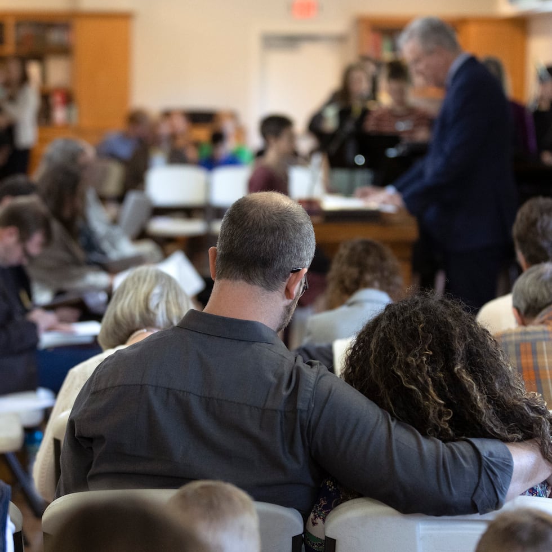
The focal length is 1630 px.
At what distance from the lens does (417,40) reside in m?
6.91

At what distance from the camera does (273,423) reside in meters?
2.56

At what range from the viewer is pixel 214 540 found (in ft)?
6.55

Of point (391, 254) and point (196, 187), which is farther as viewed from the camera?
point (196, 187)

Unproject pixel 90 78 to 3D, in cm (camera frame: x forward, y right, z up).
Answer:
(2042, -232, 247)

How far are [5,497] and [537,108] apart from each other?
1214cm

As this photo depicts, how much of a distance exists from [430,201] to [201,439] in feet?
14.8

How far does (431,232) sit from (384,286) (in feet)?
6.54

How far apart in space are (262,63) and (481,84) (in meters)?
14.4

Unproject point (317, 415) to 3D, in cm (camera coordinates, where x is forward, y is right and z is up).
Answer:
(253, 6, -22)

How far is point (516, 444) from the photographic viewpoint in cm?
261

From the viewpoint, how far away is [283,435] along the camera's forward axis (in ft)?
8.45

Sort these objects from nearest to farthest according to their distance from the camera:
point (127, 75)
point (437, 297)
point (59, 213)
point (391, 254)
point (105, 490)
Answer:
point (105, 490) < point (437, 297) < point (391, 254) < point (59, 213) < point (127, 75)

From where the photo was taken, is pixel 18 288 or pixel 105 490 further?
pixel 18 288

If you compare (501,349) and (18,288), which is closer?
(501,349)

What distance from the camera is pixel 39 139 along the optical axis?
2042cm

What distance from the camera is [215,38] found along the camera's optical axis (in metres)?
20.7

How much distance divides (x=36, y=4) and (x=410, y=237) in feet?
46.7

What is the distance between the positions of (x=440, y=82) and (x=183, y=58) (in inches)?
546

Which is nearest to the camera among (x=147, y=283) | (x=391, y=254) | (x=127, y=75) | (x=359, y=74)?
(x=147, y=283)

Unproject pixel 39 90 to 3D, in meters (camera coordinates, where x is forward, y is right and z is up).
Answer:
(20.69, -3.01, 2.36)

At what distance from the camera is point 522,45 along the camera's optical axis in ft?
65.4

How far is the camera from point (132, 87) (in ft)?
68.2
